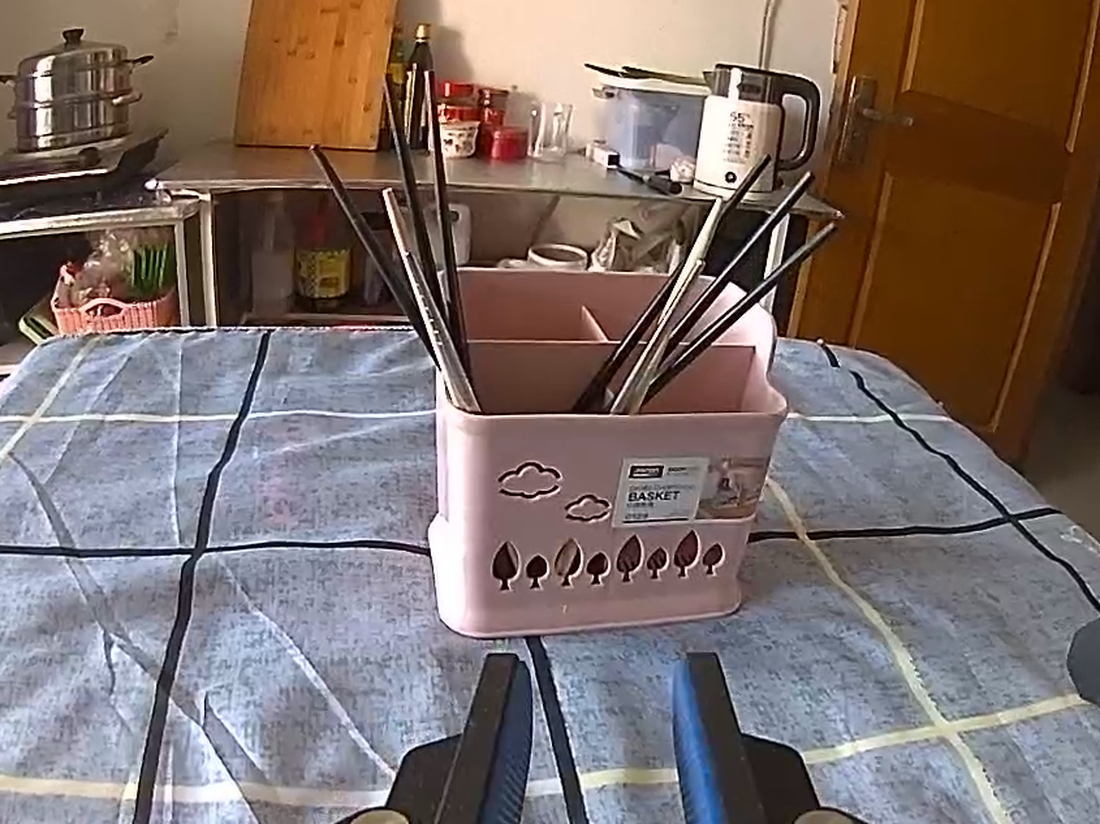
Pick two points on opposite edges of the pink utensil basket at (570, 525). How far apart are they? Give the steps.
True size ≈ 14.4 cm
Edge pixels: (438, 449), (767, 467)
Size in the image = √((767 − 438)² + (467 − 449)²) = 329 px
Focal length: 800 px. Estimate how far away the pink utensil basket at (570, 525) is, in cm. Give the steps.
Distance from the camera = focal length × true size ÷ size in the image = 800 × 14.4 ÷ 329 = 35.0 cm
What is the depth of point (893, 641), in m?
0.375
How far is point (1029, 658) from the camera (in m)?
0.371
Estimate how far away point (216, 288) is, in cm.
122.9
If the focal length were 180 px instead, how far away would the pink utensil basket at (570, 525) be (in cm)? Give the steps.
Distance from the camera = focal length × true size ÷ size in the image = 180 × 14.4 ÷ 329 = 7.9 cm
